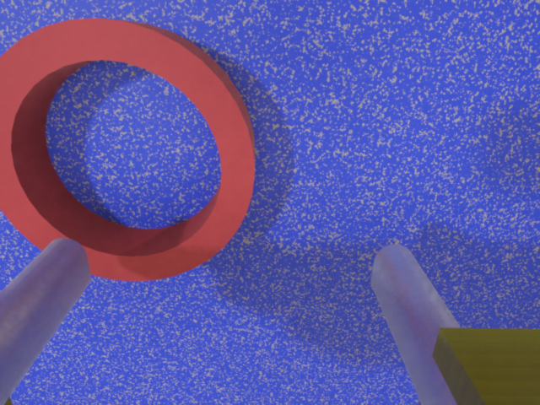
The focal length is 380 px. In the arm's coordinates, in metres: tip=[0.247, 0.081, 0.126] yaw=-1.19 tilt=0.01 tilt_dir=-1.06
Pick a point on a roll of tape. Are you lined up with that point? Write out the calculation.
Roll of tape: pixel (49, 197)
Where the gripper would land: (238, 210)
Error right in the image ≈ -0.076 m
Error up in the image ≈ 0.011 m
Image right, in the arm's axes = (cos(yaw), sin(yaw)) = (cos(-1.19), sin(-1.19)) = (0.372, -0.928)
Image up, in the arm's axes = (-sin(yaw), cos(yaw)) = (0.928, 0.372)
Move = error right * image right + error up * image up = -0.076 * (0.372, -0.928) + 0.011 * (0.928, 0.372) = (-0.018, 0.075) m
New position = tip + move = (0.247, 0.081) + (-0.018, 0.075) = (0.229, 0.156) m
Length of the move = sqrt((-0.018)^2 + 0.075^2) = 0.077 m
Lined up (within 0.02 m)? 0.077 >= 0.02, so no
